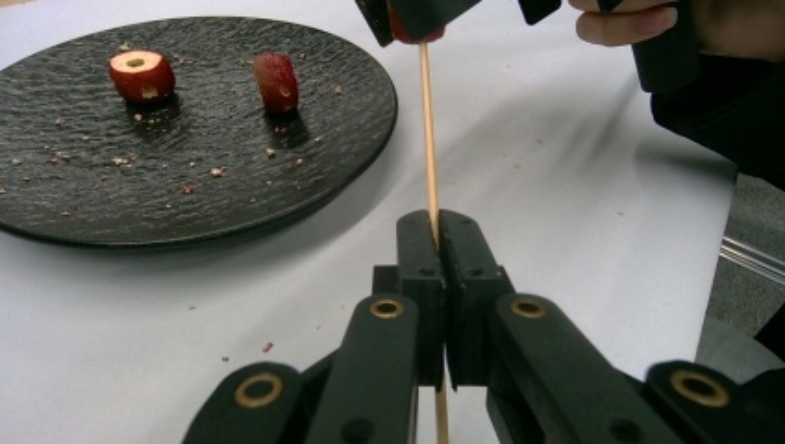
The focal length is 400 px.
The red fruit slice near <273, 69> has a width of 2.0 cm.
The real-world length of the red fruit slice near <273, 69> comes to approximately 3.1 cm.
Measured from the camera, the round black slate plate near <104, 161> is 18.6 cm away.
